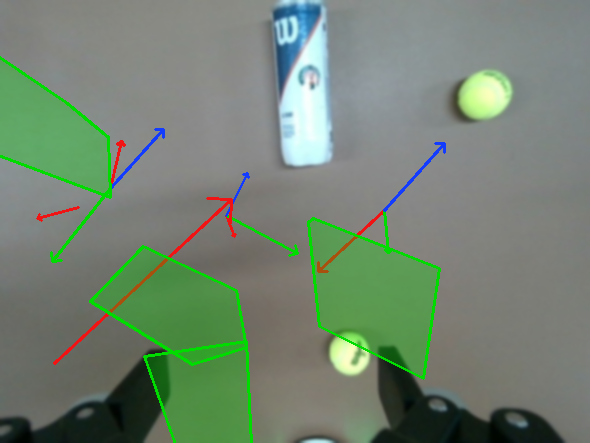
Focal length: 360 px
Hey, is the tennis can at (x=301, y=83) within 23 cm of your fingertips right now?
Nope.
